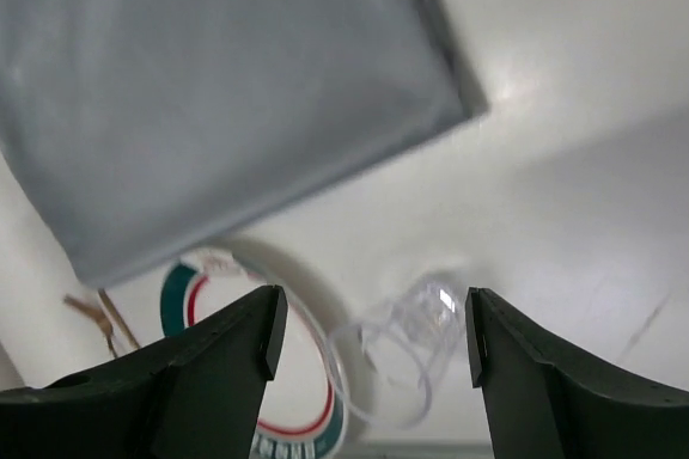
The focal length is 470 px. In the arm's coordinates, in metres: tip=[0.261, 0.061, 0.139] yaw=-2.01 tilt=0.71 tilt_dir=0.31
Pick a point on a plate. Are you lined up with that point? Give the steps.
Plate: pixel (300, 432)
Where the gripper would land, going straight down: (501, 199)
Offset right in the image ≈ -0.153 m
Offset up in the image ≈ -0.228 m
Image right, in the arm's axes = (cos(yaw), sin(yaw)) = (cos(-2.01), sin(-2.01)) = (-0.425, -0.905)
Image up, in the arm's axes = (-sin(yaw), cos(yaw)) = (0.905, -0.425)
Move = offset right × image right + offset up × image up = -0.153 × (-0.425, -0.905) + (-0.228) × (0.905, -0.425) = (-0.141, 0.235) m
New position = tip + move = (0.261, 0.061) + (-0.141, 0.235) = (0.120, 0.296) m
Distance to move = √((-0.141)² + 0.235²) = 0.274 m
Lined up (within 0.02 m)? 0.274 ≥ 0.02, so no
